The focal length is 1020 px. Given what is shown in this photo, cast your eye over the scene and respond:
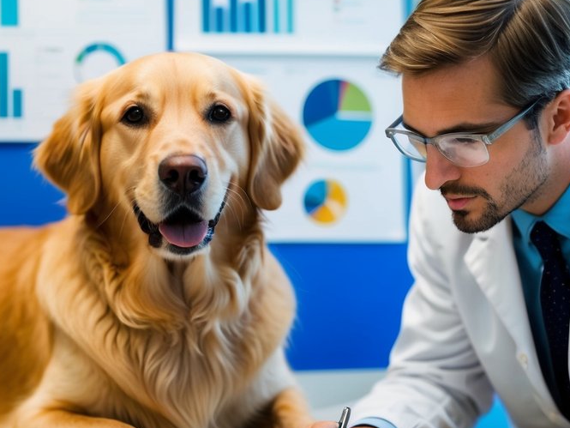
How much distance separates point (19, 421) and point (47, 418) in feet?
0.27

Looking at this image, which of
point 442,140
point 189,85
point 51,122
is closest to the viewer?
point 442,140

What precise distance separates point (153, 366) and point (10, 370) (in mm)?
483

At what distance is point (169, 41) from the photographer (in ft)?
9.32

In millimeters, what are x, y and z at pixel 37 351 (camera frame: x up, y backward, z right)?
(-272, -2013, -490)

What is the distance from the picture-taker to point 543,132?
5.23ft

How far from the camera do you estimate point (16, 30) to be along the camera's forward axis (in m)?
2.77

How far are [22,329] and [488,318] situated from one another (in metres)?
0.97

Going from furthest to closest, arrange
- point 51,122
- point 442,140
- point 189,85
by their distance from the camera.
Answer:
point 51,122 > point 189,85 > point 442,140

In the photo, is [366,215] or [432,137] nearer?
[432,137]

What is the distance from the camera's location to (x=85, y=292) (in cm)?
182

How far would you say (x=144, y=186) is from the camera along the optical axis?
5.67 feet

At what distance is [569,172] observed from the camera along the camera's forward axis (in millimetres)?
1683

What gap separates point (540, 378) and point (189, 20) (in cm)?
158

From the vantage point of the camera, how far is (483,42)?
4.96 feet

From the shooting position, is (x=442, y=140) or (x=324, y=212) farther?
(x=324, y=212)

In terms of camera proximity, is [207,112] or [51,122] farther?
[51,122]

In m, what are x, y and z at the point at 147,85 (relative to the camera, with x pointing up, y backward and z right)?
(0.23, -1.80, -0.24)

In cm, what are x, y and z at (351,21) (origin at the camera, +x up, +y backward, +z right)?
(55, -292, 19)

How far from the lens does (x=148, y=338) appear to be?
1.79 metres

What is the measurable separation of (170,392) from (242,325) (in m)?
0.18

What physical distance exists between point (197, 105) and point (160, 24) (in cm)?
108

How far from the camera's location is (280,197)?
1955 mm
